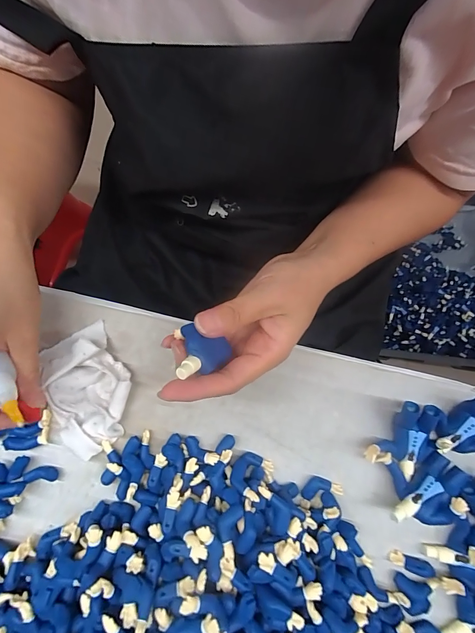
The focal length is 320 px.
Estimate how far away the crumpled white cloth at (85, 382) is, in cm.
23.2
